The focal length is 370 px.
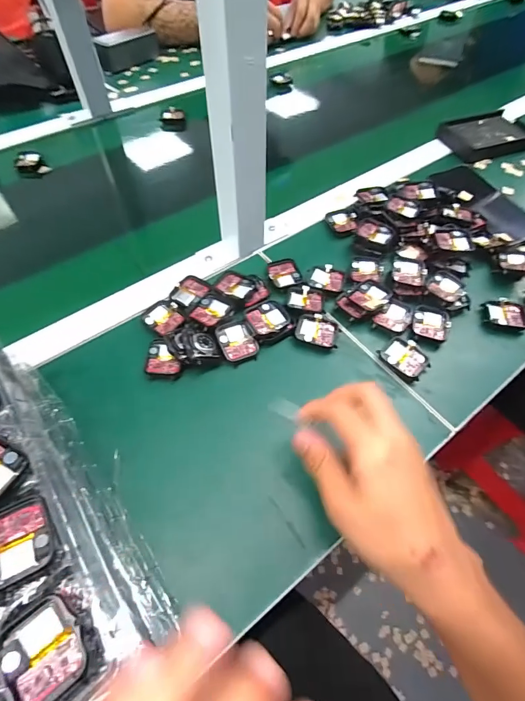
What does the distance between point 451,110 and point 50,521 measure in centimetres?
198.7

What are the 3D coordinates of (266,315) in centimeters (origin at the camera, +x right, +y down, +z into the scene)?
(0.5, -3.7, 38.7)

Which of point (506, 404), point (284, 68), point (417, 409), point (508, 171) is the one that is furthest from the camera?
point (284, 68)

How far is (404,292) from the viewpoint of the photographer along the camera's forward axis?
0.414 metres

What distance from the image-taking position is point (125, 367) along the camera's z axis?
1.195 feet

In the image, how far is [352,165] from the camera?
3.949 feet

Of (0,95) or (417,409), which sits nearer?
(417,409)

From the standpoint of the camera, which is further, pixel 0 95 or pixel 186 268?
pixel 0 95

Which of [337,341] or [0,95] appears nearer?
[337,341]

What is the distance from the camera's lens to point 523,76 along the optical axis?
5.013 ft

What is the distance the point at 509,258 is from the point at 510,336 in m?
0.108

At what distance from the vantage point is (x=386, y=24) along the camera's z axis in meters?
0.904

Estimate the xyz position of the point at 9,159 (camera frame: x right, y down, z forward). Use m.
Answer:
(-0.383, -0.289, 0.557)

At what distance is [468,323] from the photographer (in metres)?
0.400

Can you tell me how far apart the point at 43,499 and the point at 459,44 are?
61.56 inches

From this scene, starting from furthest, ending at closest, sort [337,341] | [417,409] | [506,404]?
[506,404]
[337,341]
[417,409]

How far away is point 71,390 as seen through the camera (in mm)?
345

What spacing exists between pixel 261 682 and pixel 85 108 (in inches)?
31.61

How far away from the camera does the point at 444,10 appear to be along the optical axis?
3.102 ft

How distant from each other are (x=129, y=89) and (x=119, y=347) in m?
0.626

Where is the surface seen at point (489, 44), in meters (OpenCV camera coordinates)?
(0.852, -1.152, 1.380)

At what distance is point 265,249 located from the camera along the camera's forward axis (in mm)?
465

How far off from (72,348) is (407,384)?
338 mm
